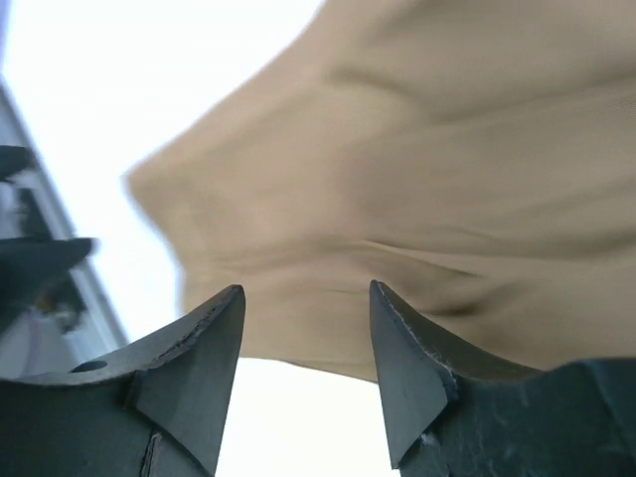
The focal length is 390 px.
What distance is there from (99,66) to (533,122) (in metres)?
0.403

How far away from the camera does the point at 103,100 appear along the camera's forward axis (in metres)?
0.392

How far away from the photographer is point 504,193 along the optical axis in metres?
0.180

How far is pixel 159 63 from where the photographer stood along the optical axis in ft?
1.087

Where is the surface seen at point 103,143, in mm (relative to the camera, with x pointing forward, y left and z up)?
(400, 222, 101)

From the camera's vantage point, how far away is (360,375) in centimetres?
24.3

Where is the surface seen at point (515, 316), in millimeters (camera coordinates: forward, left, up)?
(186, -93, -36)

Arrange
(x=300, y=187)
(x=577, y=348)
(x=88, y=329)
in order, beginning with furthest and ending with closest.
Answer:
1. (x=88, y=329)
2. (x=300, y=187)
3. (x=577, y=348)

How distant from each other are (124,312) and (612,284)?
42.1cm

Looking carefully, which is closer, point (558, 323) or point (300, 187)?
point (558, 323)

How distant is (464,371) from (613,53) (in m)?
0.142

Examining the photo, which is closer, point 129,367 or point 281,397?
point 129,367

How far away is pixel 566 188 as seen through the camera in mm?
165

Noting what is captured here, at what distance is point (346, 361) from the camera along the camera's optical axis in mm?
248

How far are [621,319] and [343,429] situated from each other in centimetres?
17.3

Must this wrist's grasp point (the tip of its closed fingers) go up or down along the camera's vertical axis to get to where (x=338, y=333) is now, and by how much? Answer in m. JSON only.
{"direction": "down", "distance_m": 0.039}

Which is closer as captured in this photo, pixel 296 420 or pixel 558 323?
pixel 558 323

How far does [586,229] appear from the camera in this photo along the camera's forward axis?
16.4cm

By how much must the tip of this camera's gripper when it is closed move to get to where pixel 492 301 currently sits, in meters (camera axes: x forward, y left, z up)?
(0.042, -0.090, -0.010)

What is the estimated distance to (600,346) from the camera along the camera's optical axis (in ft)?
0.544

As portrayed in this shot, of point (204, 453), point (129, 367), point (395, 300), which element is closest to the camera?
point (129, 367)

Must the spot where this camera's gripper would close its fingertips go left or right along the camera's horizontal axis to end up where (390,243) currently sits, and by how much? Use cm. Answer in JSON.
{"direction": "right", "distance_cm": 4.4}

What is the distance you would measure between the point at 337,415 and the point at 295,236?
4.81 inches

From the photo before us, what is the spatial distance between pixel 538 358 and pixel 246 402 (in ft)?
0.724

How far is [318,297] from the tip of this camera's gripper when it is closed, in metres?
0.109

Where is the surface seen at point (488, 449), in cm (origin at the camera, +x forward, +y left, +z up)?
(5.2, -2.2, -2.8)

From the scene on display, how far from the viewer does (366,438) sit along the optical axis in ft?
0.812
